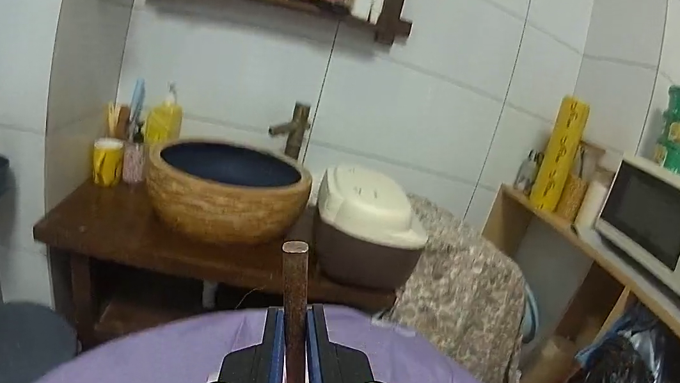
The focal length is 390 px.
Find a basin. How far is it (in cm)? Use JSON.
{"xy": [231, 192], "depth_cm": 73.3}
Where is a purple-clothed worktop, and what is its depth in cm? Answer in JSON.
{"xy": [141, 365], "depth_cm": 46.3}
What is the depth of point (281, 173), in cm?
101.4
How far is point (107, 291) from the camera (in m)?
0.909
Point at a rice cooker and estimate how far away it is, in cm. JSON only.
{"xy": [368, 224], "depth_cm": 71.6}
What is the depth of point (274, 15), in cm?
99.1
